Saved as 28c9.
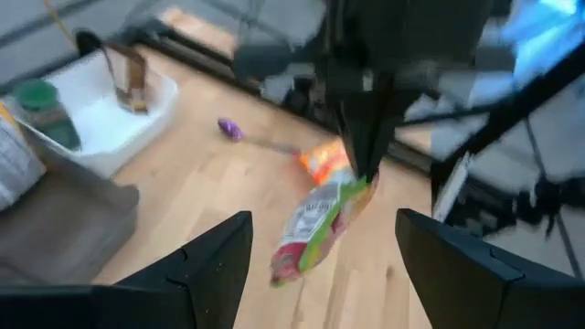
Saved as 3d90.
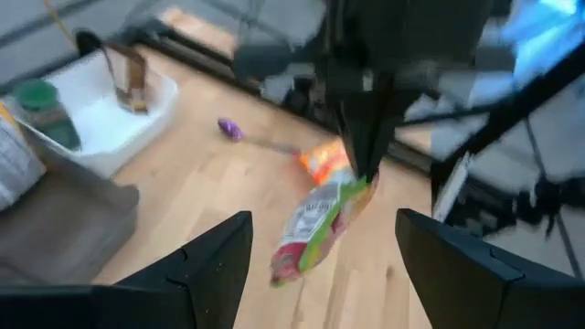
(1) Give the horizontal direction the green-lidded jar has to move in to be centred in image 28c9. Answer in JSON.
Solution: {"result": "right"}
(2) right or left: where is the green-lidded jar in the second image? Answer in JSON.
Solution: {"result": "left"}
